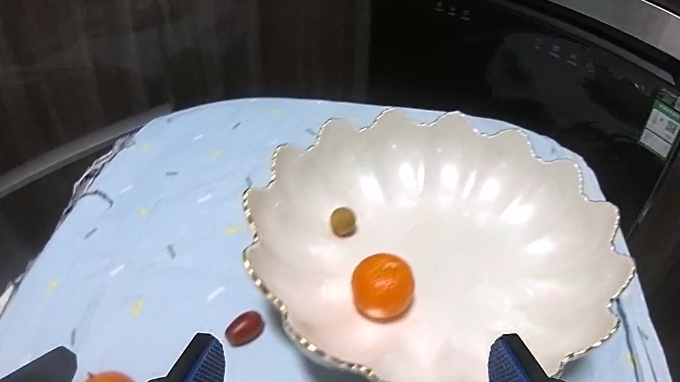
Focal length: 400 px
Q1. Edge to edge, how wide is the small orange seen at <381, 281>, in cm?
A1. 4.2 cm

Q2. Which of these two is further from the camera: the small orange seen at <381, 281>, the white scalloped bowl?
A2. the white scalloped bowl

